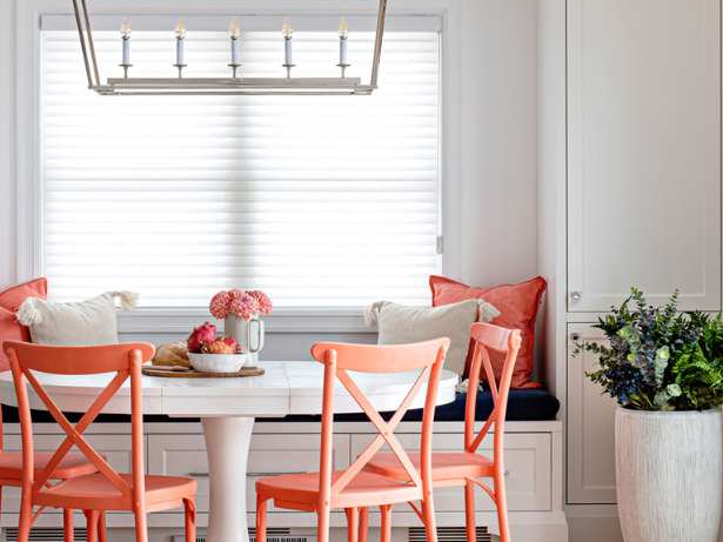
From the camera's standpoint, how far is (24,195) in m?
4.65

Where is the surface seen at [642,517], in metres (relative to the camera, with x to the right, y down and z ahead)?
(0.94, 0.82, 3.86)

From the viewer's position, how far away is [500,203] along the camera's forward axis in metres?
4.76

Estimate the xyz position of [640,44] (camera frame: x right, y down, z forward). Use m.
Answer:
(1.06, -0.87, 4.39)

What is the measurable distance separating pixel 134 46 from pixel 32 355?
1986mm

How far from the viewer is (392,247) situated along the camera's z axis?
482cm

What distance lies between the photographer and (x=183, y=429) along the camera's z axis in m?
4.13

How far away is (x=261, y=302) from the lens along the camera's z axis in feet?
12.1

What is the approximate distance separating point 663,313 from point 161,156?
2.11 metres

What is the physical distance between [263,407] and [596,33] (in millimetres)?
2109

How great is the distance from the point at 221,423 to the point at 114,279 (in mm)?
1384

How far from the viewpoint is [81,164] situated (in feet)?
15.5

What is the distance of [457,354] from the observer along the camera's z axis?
440cm

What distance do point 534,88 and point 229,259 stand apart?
145cm

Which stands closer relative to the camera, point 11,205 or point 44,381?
point 44,381

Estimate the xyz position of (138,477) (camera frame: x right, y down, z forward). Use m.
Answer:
(-0.61, 0.57, 3.12)

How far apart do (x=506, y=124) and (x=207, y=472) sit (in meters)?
1.87

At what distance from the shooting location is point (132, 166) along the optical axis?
15.6 feet

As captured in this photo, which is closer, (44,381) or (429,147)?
(44,381)

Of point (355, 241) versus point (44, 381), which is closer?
point (44, 381)

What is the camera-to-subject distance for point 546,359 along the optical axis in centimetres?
459
